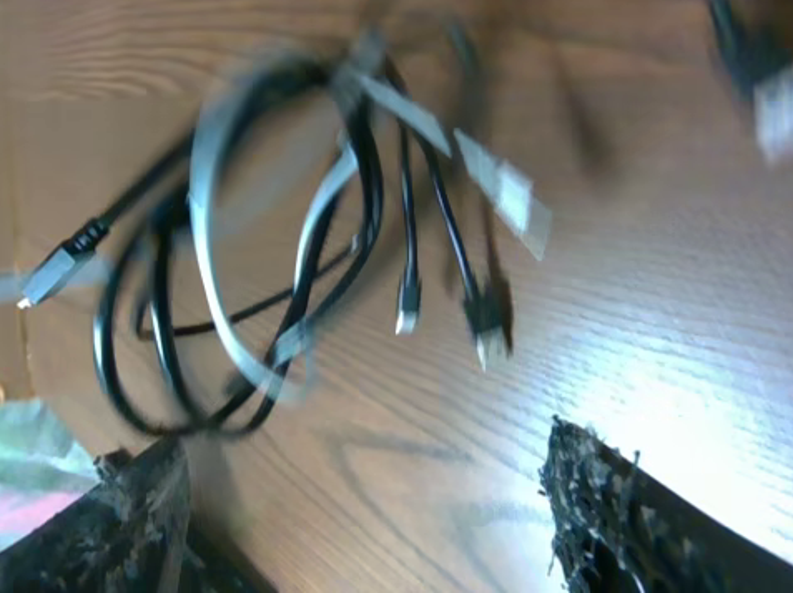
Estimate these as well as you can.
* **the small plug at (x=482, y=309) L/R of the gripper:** right
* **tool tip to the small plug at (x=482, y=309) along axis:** 6.1 inches
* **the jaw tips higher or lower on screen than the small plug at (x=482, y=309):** lower
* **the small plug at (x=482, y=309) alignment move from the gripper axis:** 2.3 inches to the right / 1.6 inches down
